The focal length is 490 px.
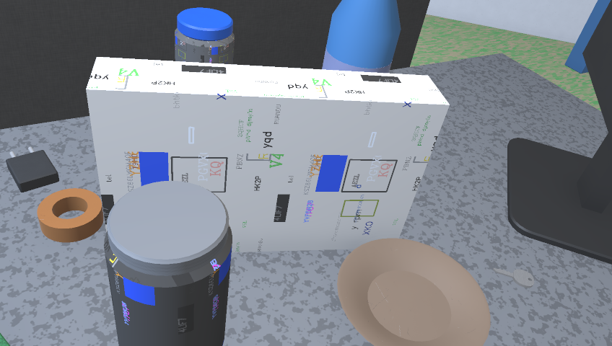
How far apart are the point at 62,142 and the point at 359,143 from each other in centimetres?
37.4

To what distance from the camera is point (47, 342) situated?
15.59 inches

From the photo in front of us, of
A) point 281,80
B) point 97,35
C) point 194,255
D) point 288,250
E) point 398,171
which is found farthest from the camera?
point 97,35

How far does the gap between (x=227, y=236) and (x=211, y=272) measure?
0.028 m

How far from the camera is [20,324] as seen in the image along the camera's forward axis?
404 millimetres

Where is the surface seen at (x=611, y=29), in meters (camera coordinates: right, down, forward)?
(0.431, -0.202, 0.698)

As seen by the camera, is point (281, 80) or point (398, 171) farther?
point (398, 171)

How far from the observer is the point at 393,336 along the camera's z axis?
1.448ft

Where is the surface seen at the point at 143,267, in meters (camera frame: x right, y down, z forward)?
(-0.098, 0.057, 0.300)

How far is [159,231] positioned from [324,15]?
830mm

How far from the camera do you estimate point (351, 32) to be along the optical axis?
1.669 feet

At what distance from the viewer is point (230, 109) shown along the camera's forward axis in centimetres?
39.1

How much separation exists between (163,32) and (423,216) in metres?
0.583

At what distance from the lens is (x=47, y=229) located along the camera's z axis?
469 mm

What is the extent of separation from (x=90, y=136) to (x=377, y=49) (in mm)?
361

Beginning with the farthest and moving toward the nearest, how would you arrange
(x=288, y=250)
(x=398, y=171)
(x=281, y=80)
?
(x=288, y=250) > (x=398, y=171) > (x=281, y=80)

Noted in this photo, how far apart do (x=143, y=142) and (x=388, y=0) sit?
28.2 cm

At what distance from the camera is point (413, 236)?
1.824ft

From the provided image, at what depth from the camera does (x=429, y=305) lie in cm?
47.7

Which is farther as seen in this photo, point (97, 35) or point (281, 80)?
point (97, 35)

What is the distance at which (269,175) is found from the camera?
44.1 cm

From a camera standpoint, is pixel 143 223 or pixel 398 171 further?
pixel 398 171

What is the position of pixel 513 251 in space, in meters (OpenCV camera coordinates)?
(0.235, 0.089, 0.561)
